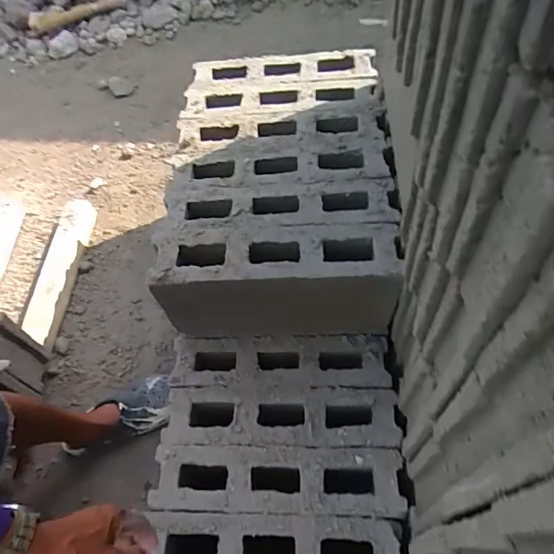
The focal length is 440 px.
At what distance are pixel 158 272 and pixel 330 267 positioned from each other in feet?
0.87

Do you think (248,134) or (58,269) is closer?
(248,134)

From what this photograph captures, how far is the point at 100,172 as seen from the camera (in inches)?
58.67

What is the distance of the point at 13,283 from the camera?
4.082 ft

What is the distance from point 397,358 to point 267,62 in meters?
0.70

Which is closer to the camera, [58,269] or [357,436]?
[357,436]

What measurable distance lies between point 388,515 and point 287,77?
0.86 meters

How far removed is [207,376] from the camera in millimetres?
814

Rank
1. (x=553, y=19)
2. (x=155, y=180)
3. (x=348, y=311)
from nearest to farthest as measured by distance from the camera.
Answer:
(x=553, y=19)
(x=348, y=311)
(x=155, y=180)

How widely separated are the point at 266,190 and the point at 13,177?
1.16 metres

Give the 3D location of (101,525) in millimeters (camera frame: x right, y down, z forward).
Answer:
(-169, 239, 428)

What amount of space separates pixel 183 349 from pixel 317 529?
386 mm

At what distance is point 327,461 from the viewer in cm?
71.5

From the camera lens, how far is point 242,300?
714 millimetres

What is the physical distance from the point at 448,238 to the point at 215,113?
66.9cm

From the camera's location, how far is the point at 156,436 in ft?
3.15

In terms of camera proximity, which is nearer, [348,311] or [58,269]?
[348,311]

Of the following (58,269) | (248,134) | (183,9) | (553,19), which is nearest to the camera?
(553,19)

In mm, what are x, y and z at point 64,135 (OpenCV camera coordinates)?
(-812, -542, 1700)

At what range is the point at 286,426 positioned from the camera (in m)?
0.75

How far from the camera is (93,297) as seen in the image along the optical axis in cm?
119.5

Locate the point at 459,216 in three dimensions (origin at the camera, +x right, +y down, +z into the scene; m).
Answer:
(0.142, -0.047, 0.346)

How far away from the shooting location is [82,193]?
1.43 m
